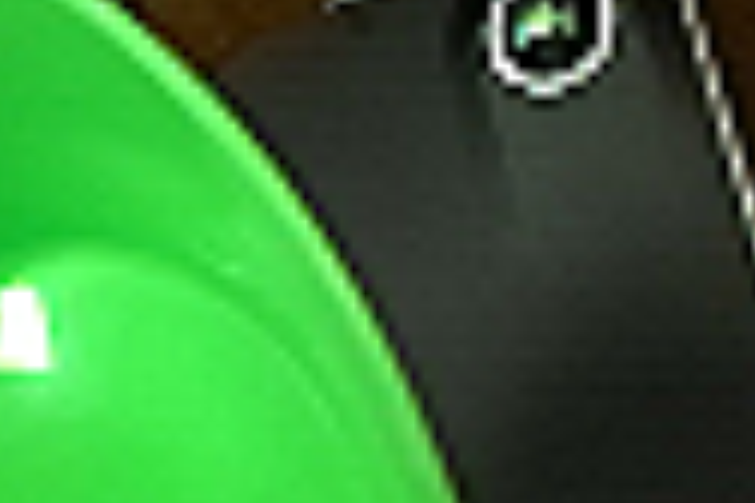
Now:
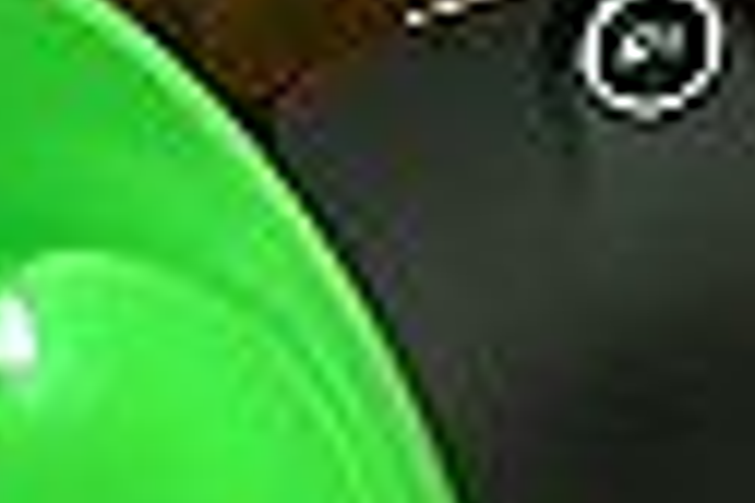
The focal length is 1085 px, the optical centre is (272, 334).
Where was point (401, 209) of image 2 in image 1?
[320, 184]
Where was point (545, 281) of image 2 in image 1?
[452, 251]
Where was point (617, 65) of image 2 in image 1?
[518, 44]
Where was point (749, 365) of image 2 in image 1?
[637, 327]
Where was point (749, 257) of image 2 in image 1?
[637, 226]
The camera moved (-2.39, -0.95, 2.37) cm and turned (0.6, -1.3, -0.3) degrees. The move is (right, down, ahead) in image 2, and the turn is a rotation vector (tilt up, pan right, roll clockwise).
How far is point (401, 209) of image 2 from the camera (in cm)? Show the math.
Same point in image 1: (320, 184)
Lens distortion: small
Corrected for the turn = (320, 184) rotated by (-0.6, 1.3, 0.3) degrees = (345, 196)
Disparity in x = 345 - 401 = -56 px
Pixels from centre = 345 - 272 = 73 px
Depth = (focal length * move right - pixels from centre * move ahead) / disparity = (1085 * (-2.39) - 73 * 2.37) / (-56) = (-2593.15 - 173.01) / (-56) = -2766.16 / (-56) = 49.4 cm
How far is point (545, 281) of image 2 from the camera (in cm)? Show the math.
Same point in image 1: (452, 251)
Lens distortion: small
Corrected for the turn = (452, 251) rotated by (-0.6, 1.3, 0.3) degrees = (478, 263)
Disparity in x = 478 - 545 = -67 px
Pixels from centre = 478 - 272 = 206 px
Depth = (focal length * move right - pixels from centre * move ahead) / disparity = (1085 * (-2.39) - 206 * 2.37) / (-67) = (-2593.15 - 488.22) / (-67) = -3081.37 / (-67) = 46.0 cm
